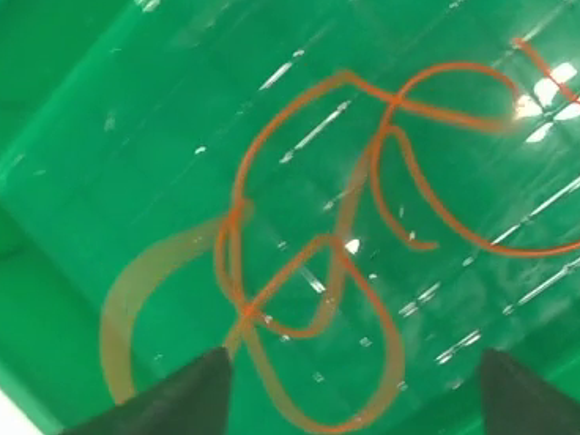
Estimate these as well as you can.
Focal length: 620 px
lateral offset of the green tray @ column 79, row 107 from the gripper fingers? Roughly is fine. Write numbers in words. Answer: Four inches to the left
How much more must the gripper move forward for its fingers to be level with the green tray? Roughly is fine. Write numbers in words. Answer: Five inches
